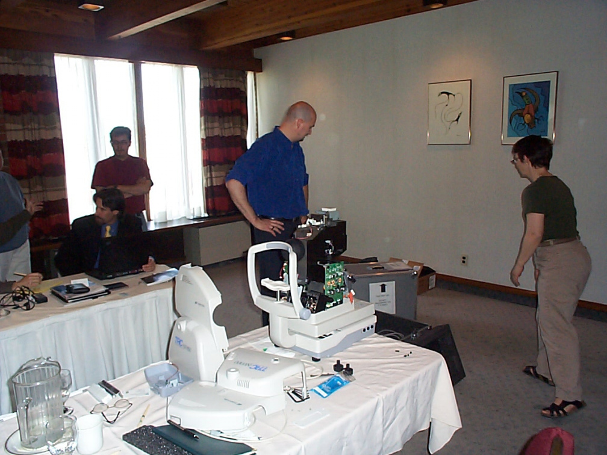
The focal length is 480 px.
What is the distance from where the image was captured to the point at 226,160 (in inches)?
219

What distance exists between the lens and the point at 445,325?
2744 mm

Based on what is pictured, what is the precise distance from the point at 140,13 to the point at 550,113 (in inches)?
133

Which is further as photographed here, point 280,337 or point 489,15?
point 489,15

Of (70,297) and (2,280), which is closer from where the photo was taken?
(70,297)

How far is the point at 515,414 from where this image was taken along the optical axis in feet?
8.10

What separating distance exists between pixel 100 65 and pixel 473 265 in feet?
13.0

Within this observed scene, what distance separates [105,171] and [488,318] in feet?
11.1

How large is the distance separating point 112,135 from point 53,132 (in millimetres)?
615

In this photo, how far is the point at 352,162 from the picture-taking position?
512 cm

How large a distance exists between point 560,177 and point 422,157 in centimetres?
121

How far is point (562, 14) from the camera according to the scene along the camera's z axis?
12.0 feet

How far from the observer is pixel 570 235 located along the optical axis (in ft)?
7.98

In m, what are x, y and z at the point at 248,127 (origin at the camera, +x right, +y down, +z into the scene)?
(-0.68, -1.23, 5.95)

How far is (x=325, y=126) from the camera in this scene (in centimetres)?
531

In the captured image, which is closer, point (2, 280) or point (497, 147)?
point (2, 280)

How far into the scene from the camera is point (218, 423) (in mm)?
1211

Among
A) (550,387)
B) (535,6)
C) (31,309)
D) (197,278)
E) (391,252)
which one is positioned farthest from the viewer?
(391,252)

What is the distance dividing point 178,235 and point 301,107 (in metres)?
3.14

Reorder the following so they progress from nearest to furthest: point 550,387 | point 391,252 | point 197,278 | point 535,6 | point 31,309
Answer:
point 197,278 < point 31,309 < point 550,387 < point 535,6 < point 391,252

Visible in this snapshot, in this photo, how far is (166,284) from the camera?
2.63 meters

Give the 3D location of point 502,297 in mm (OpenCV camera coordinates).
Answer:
(1731, 605, 4203)

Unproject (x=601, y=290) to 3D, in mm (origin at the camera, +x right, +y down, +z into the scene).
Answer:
(2291, 488, 3711)
